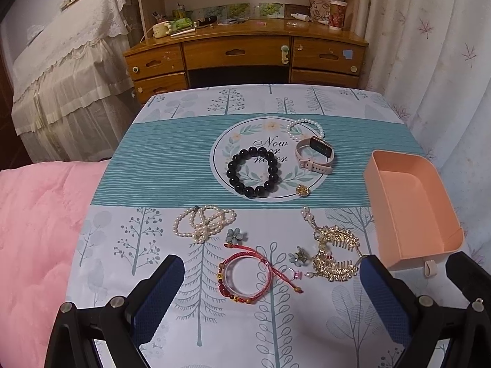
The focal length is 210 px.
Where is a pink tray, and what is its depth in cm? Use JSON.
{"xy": [418, 226], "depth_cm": 27.2}
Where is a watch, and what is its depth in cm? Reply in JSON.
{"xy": [315, 143], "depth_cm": 35.1}
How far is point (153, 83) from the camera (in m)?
0.876
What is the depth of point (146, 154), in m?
0.355
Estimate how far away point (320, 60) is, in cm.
81.6
